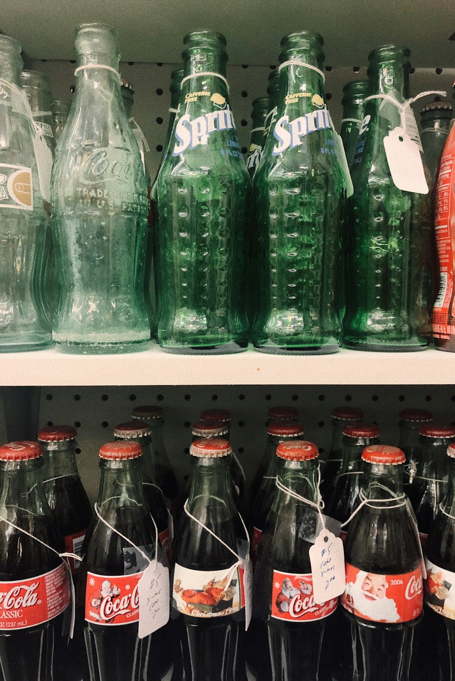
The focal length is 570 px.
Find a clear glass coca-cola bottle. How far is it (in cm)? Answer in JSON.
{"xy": [351, 472], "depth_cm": 44.4}
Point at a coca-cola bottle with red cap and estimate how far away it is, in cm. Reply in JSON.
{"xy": [65, 488], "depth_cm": 44.5}
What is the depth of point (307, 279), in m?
0.353
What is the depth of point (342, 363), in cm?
31.8
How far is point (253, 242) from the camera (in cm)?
38.1
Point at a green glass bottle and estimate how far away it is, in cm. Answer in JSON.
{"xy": [298, 211], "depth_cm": 35.0}
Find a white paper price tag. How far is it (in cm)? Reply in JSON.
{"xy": [154, 598], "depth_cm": 35.5}
